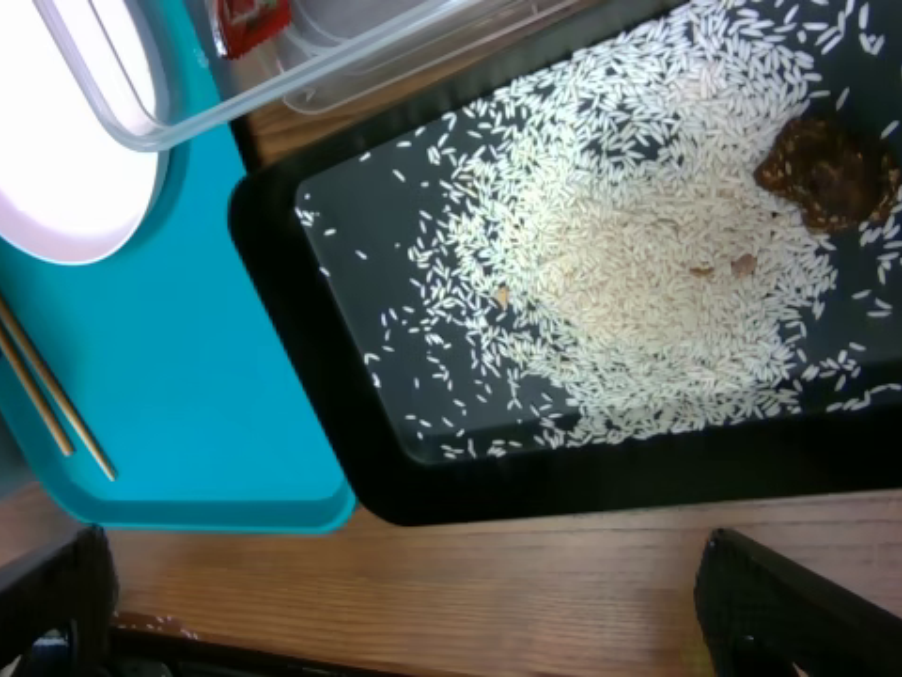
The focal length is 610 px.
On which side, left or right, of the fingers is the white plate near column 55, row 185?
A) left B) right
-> A
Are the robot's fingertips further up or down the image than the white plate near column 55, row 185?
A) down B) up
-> A
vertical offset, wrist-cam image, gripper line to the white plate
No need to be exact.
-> 4 mm up.
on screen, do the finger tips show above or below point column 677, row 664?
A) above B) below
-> A
